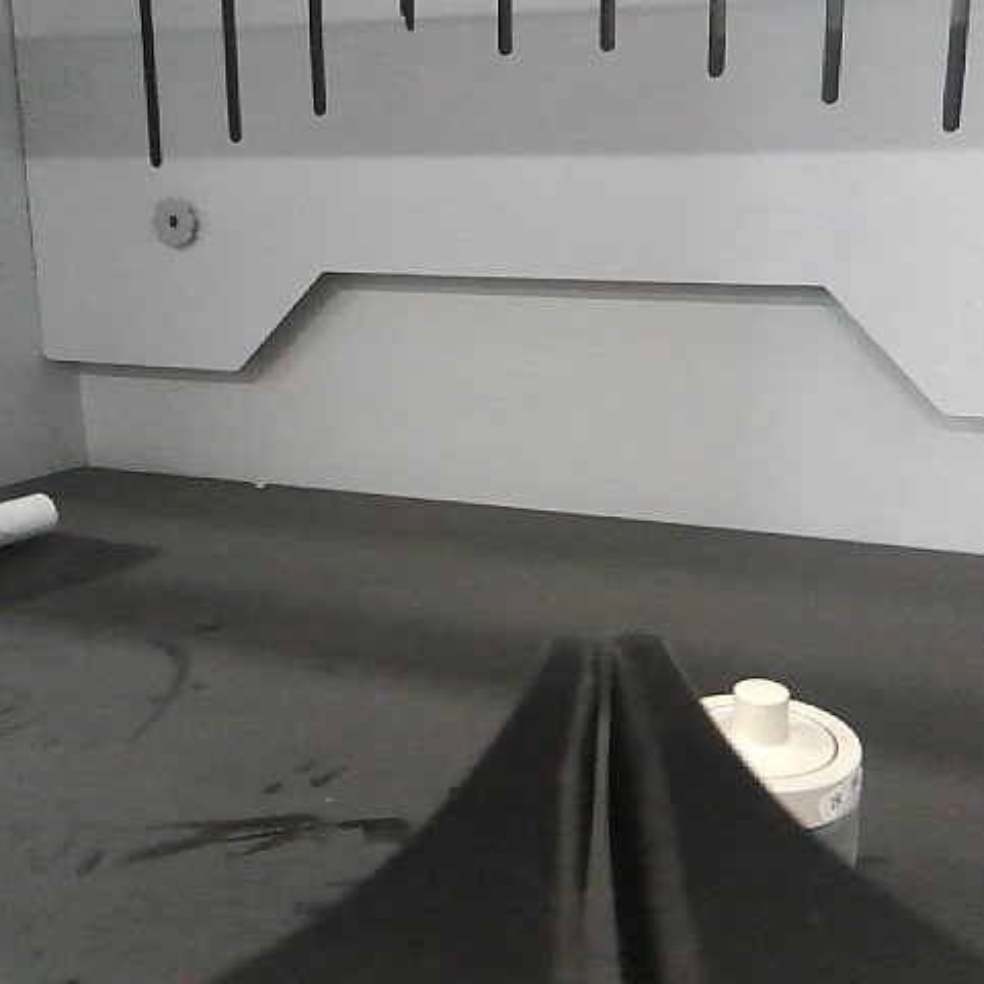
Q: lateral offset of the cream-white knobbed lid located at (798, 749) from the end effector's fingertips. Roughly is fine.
right by 8 centimeters
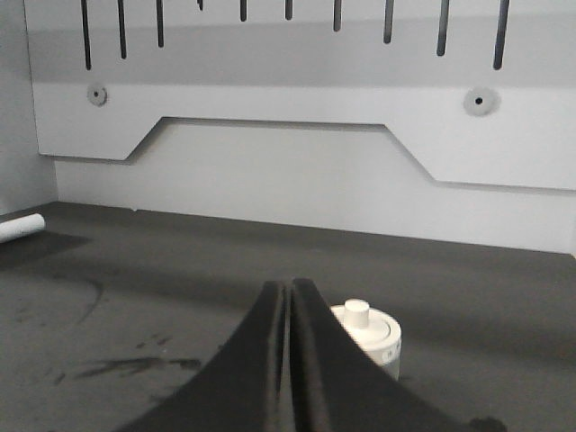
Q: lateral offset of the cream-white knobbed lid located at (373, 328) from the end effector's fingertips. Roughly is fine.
right by 8 centimeters
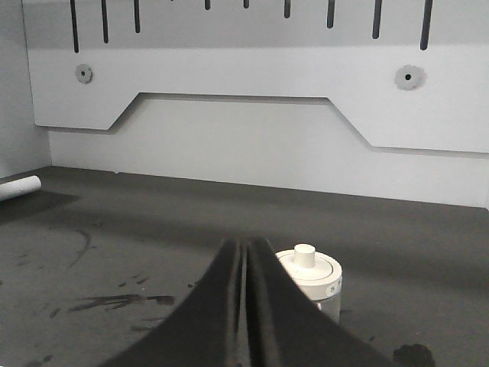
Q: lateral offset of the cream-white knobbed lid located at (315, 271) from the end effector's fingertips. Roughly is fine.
right by 7 centimeters
